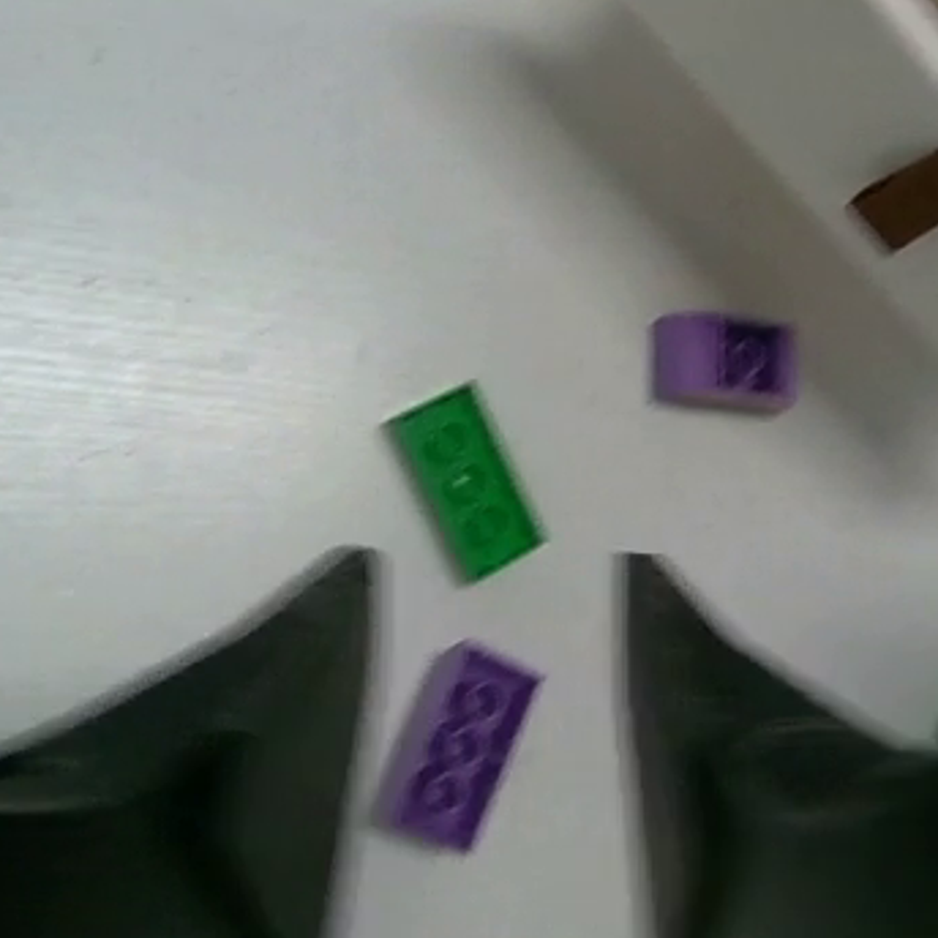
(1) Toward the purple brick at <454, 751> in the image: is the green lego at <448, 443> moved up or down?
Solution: down
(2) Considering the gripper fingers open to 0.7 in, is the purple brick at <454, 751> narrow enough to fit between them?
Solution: no
